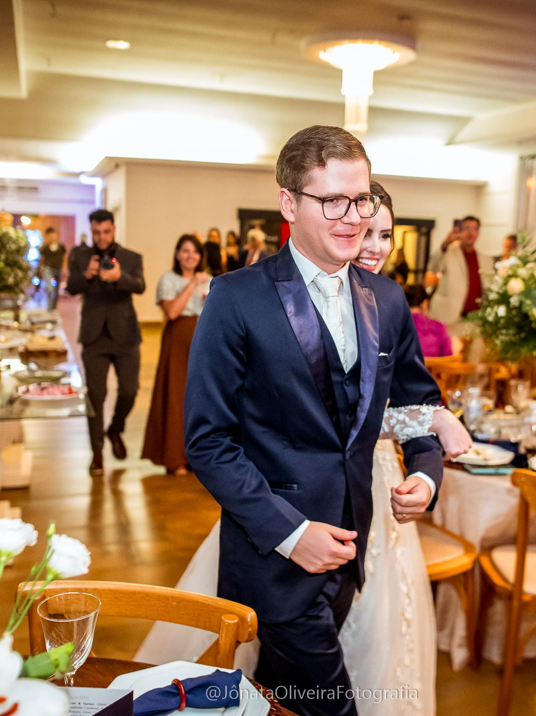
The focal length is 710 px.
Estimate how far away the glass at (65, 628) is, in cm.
109.7
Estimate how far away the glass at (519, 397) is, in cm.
365.6
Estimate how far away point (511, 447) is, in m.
2.83
